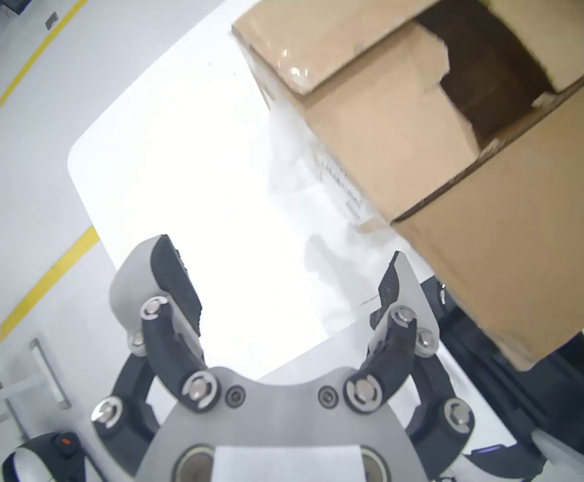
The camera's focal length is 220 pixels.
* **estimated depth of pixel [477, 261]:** 141 millimeters
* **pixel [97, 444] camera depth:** 1167 millimeters
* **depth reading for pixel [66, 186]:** 1203 millimeters
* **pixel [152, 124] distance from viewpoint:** 391 millimeters
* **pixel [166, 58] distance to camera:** 385 millimeters
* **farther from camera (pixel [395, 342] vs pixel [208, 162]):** pixel [208, 162]
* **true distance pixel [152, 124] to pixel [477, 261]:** 506 millimeters
